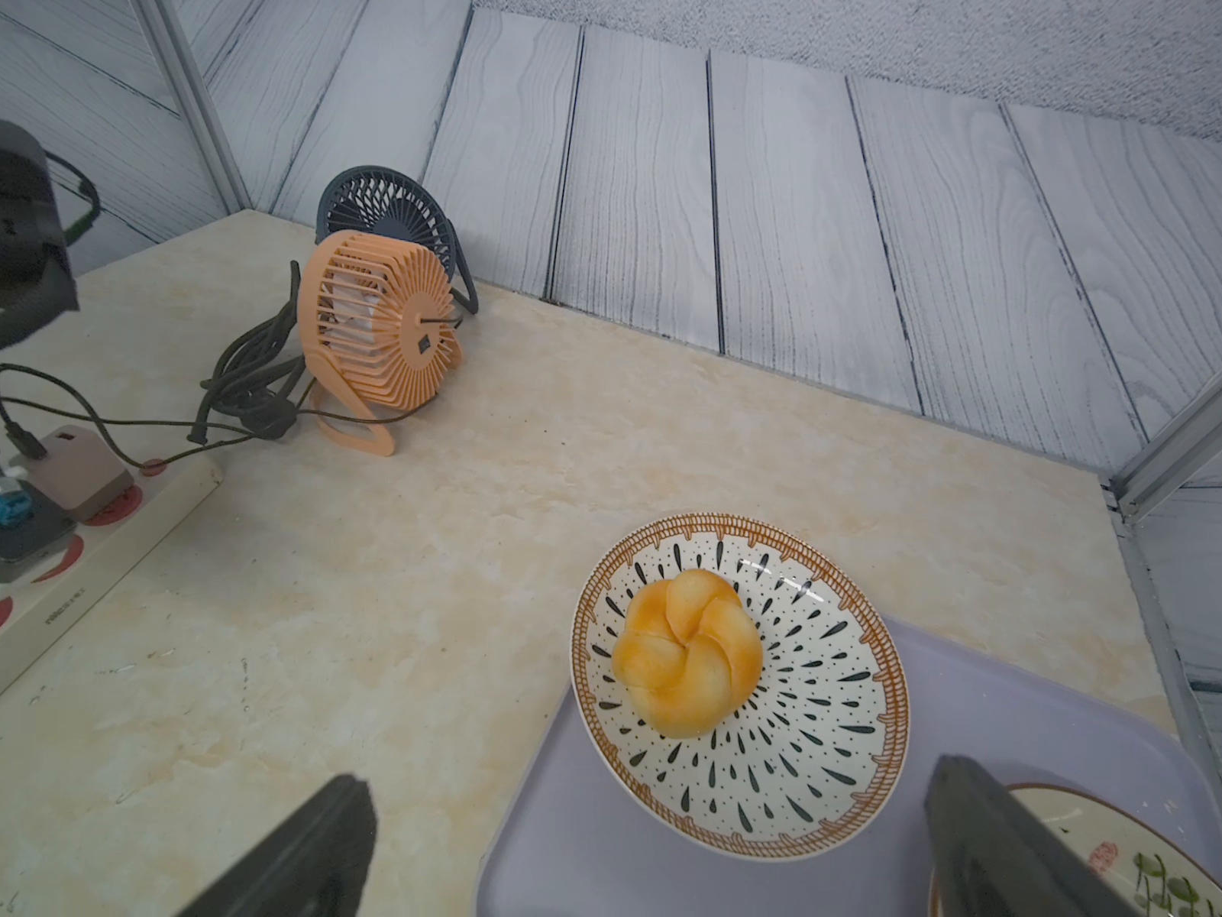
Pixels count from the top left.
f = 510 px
the orange fan_width: 4.9 inches
point-to-point distance the dotted plate near (772, 788)–the orange fan near (375, 303): 15.6 inches
the orange fan range from camera: 14.9 inches
